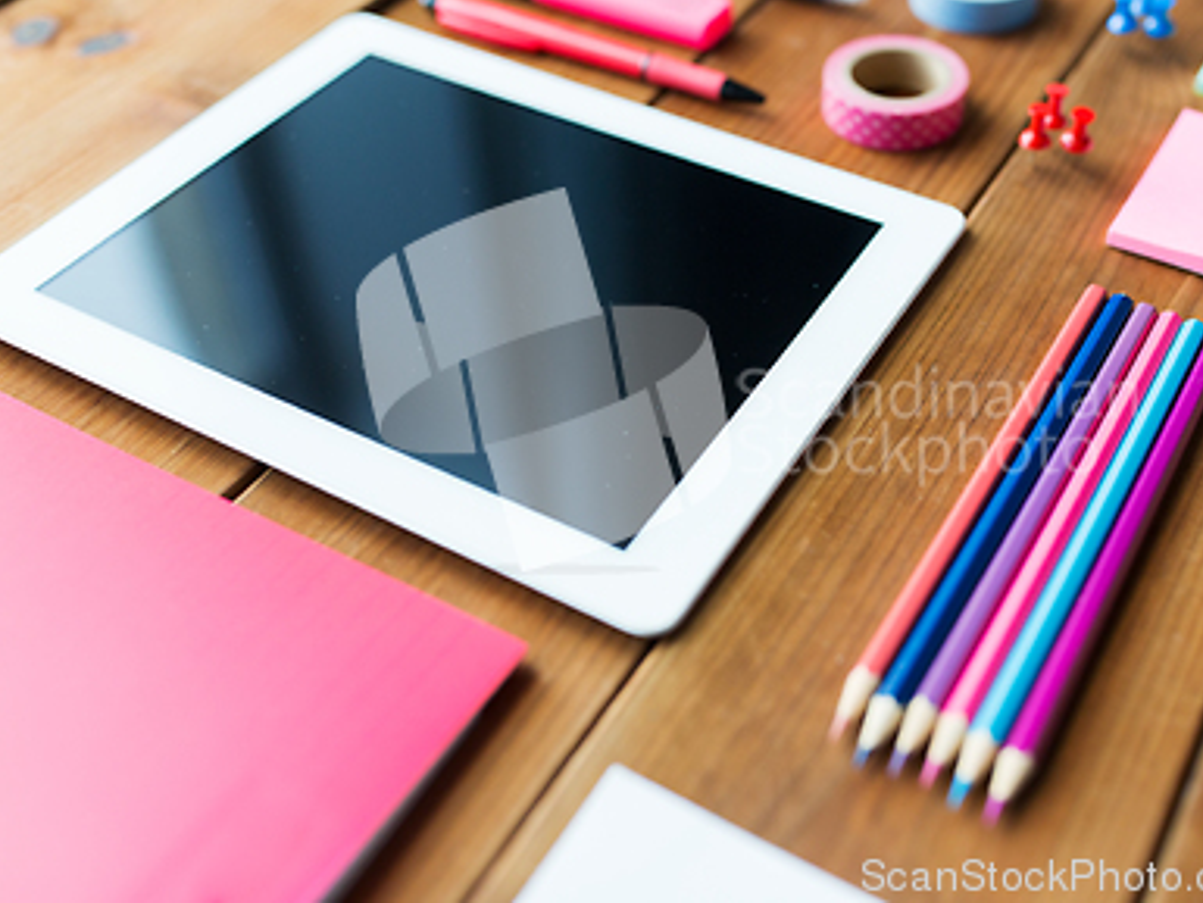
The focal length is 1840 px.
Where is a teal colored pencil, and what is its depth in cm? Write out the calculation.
Position in the image: (1076, 560)
Opposite edges: (951, 798), (1201, 323)
Size in the image = √((1201 - 951)² + (798 - 323)²) = 537 px
Physical size ≈ 12.9 cm
Depth = focal length · physical size / size in the image = 1840 · 12.9 / 537 = 44.2 cm
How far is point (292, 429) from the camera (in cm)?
49.2
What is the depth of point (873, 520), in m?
0.479
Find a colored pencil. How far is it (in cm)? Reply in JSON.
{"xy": [1101, 582], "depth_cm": 44.9}
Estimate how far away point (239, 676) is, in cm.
44.0
